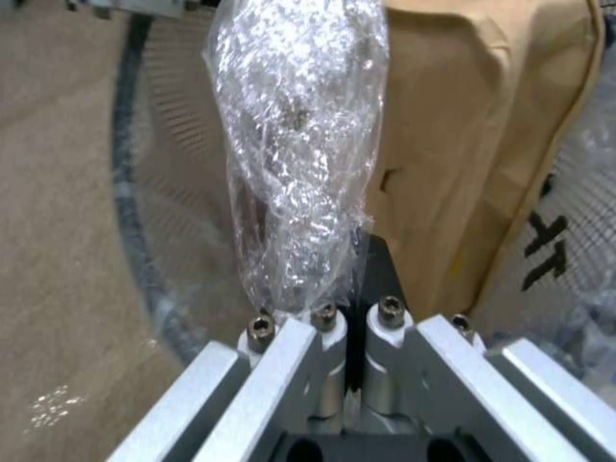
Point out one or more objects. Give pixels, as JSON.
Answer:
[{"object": "crumpled clear plastic wrapper", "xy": [301, 147]}, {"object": "tan paper bag", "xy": [475, 154]}, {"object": "clear bag", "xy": [546, 256]}]

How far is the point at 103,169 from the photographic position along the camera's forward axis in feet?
2.255
